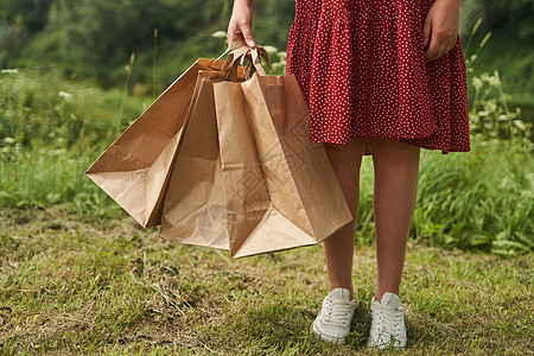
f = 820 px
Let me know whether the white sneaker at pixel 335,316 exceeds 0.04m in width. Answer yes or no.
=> Yes.
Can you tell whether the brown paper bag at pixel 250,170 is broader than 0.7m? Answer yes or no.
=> No.
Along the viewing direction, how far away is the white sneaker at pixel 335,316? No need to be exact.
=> 2.0m.
